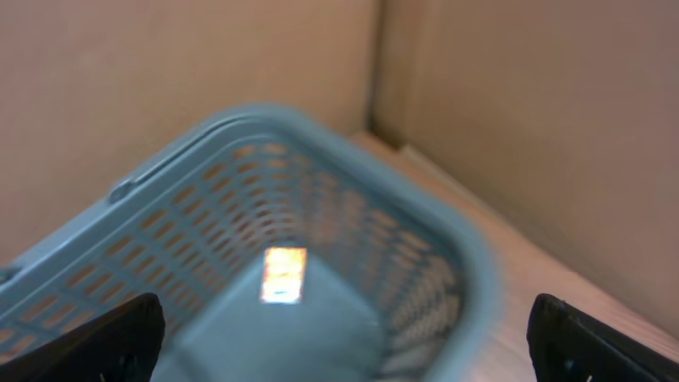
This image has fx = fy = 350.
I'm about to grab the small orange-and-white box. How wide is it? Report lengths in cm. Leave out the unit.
5.5
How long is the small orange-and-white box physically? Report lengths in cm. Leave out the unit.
7.8
